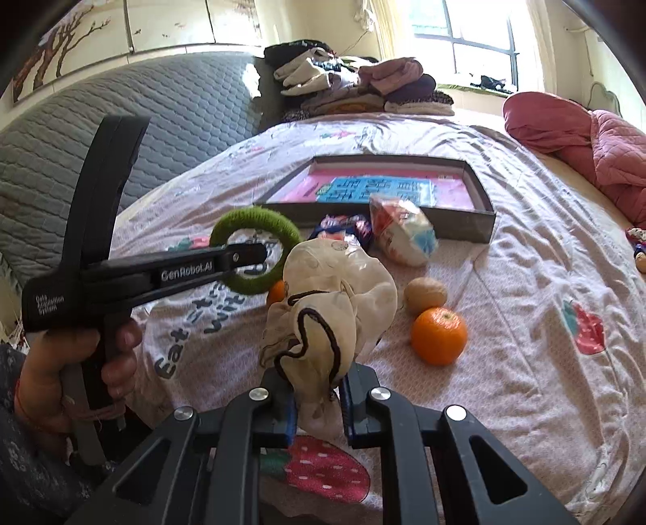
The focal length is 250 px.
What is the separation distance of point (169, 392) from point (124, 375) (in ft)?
0.225

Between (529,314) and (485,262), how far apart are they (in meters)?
0.071

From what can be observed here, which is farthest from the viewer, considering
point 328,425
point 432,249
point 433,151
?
point 433,151

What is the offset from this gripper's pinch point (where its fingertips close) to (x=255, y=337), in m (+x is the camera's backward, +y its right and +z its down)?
(-0.059, -0.052, 0.006)

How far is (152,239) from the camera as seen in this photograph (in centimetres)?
35.0

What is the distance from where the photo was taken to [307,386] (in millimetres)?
89

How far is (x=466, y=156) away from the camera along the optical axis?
44.4 centimetres

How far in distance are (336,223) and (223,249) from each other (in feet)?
0.447

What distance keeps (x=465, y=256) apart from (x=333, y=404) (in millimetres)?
198

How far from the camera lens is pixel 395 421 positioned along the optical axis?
63mm

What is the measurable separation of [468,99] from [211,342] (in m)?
3.095

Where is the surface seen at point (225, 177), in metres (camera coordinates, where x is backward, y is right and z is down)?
(-0.535, -0.232, -0.256)

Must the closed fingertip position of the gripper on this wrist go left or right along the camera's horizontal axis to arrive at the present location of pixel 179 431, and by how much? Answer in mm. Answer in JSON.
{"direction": "left", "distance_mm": 43}

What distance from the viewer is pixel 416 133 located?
1.948 ft

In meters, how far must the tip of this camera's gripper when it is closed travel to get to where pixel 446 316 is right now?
0.087

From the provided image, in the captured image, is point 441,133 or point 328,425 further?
point 441,133

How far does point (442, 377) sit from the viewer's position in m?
0.142

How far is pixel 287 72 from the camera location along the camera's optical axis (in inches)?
42.56

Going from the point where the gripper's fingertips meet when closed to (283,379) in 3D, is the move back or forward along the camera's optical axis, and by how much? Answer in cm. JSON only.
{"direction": "back", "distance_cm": 4.0}

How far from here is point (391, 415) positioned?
65mm

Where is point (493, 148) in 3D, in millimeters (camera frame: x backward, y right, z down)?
(-466, 459, -356)

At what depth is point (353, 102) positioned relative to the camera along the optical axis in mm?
1096

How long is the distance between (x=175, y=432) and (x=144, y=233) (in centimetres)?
45.9

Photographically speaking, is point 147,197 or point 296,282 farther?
point 147,197

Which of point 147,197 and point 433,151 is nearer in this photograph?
point 433,151

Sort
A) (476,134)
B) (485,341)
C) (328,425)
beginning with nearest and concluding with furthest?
(328,425)
(485,341)
(476,134)

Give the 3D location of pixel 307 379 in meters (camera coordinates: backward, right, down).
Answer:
(-0.088, -0.005, 0.036)
